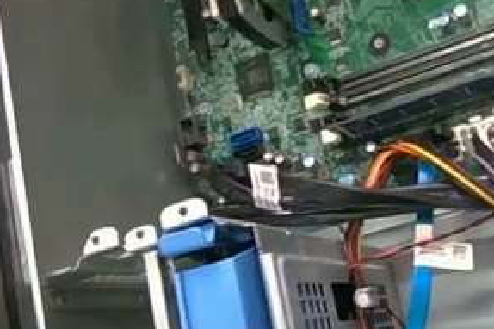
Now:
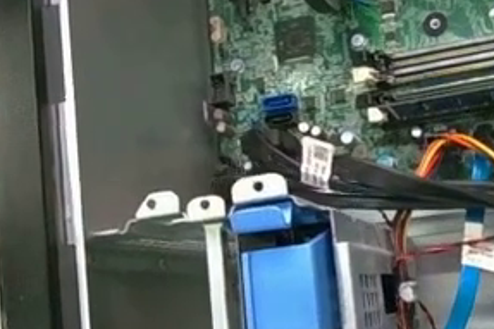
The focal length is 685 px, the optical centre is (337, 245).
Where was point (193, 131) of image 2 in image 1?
[168, 174]
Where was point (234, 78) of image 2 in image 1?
[204, 120]
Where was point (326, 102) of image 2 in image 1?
[288, 131]
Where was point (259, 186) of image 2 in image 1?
[183, 212]
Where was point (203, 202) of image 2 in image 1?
[139, 232]
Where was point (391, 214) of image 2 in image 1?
[345, 226]
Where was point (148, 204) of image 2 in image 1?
[93, 240]
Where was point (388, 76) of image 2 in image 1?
[339, 98]
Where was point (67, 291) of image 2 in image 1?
[27, 328]
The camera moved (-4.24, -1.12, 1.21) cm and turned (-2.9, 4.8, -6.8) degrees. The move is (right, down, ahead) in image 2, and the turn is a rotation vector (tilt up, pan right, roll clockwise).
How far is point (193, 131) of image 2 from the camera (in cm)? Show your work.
Same point in image 1: (168, 174)
Lens distortion: small
Without the rotation = (168, 174) rotated by (2.9, -4.8, 6.8) degrees = (116, 113)
Parallax in x = 116 - 193 = -77 px
Pixels from centre = 116 - 337 = -221 px
Depth = (focal length * move right - pixels from centre * move ahead) / parallax = (685 * (-4.24) - (-221) * 1.21) / (-77) = (-2904.4 - (-267.41)) / (-77) = -2636.99 / (-77) = 34.2 cm
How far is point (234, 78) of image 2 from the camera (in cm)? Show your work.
Same point in image 1: (204, 120)
Lens distortion: small
Without the rotation = (204, 120) rotated by (2.9, -4.8, 6.8) degrees = (160, 62)
Parallax in x = 160 - 234 = -74 px
Pixels from centre = 160 - 337 = -177 px
Depth = (focal length * move right - pixels from centre * move ahead) / parallax = (685 * (-4.24) - (-177) * 1.21) / (-74) = (-2904.4 - (-214.17)) / (-74) = -2690.23 / (-74) = 36.4 cm
